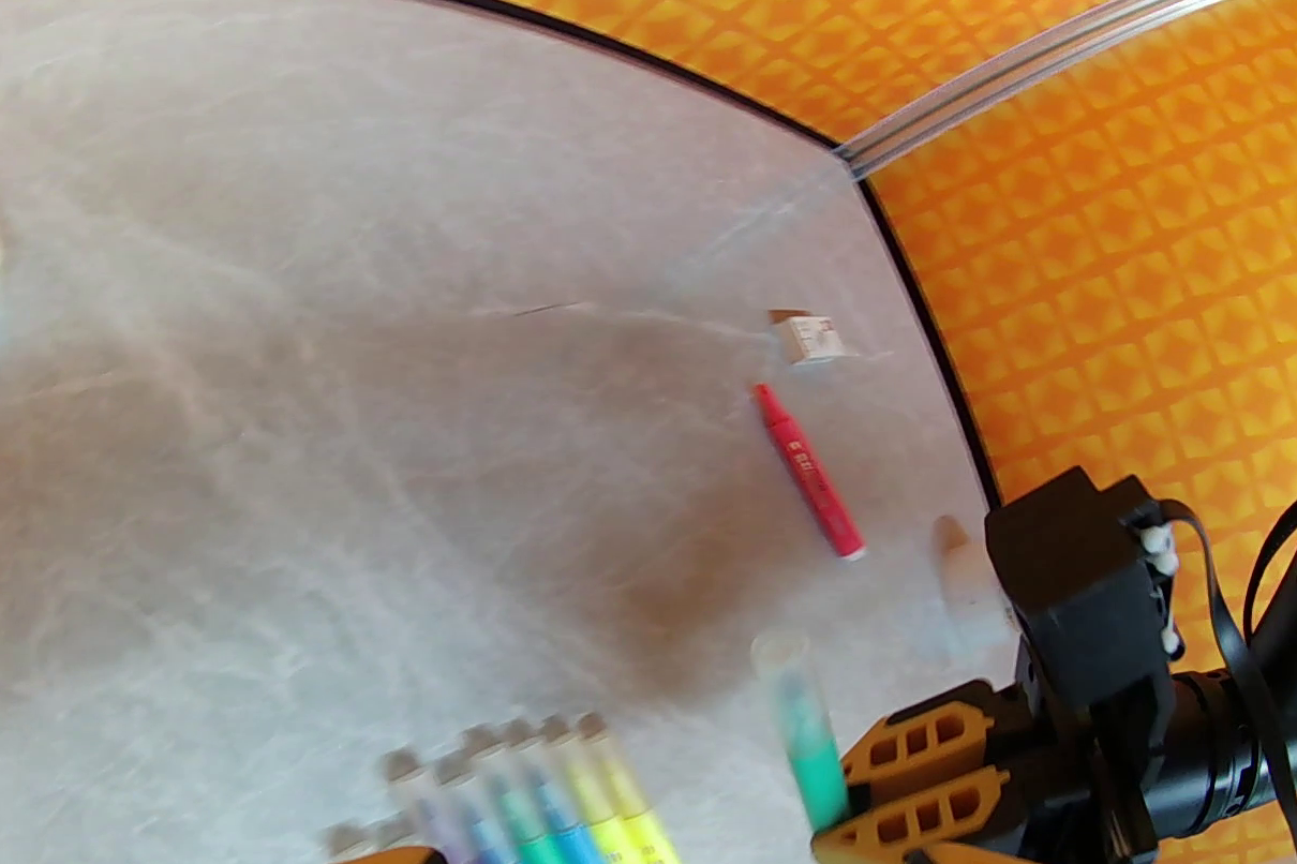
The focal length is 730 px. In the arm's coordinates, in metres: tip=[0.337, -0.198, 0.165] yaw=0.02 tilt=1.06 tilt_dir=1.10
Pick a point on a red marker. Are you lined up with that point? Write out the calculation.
Red marker: pixel (786, 435)
Going straight down, the gripper lands at: (315, 809)
Gap right in the picture ≈ 0.239 m
Gap up in the picture ≈ 0.214 m
Picture right, in the arm's axes = (cos(yaw), sin(yaw)) = (cos(0.02), sin(0.02)) = (1.000, 0.020)
Picture up, in the arm's axes = (-sin(yaw), cos(yaw)) = (-0.020, 1.000)
Move = gap right · picture right + gap up · picture up = 0.239 · (1.000, 0.020) + 0.214 · (-0.020, 1.000) = (0.235, 0.219) m
Target = tip + move = (0.337, -0.198) + (0.235, 0.219) = (0.572, 0.021) m
Length of the move = √(0.235² + 0.219²) = 0.321 m
Lined up (within 0.02 m)? 0.321 ≥ 0.02, so no
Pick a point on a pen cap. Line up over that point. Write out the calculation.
Pen cap: pixel (624, 790)
Going straight down, the gripper lands at: (315, 809)
Gap right in the picture ≈ 0.121 m
Gap up in the picture ≈ 0.014 m
Picture right, in the arm's axes = (cos(yaw), sin(yaw)) = (cos(0.02), sin(0.02)) = (1.000, 0.020)
Picture up, in the arm's axes = (-sin(yaw), cos(yaw)) = (-0.020, 1.000)
Move = gap right · picture right + gap up · picture up = 0.121 · (1.000, 0.020) + 0.014 · (-0.020, 1.000) = (0.121, 0.016) m
Target = tip + move = (0.337, -0.198) + (0.121, 0.016) = (0.458, -0.182) m
Length of the move = √(0.121² + 0.016²) = 0.122 m
Already lined up (within 0.02 m)? 0.122 ≥ 0.02, so no
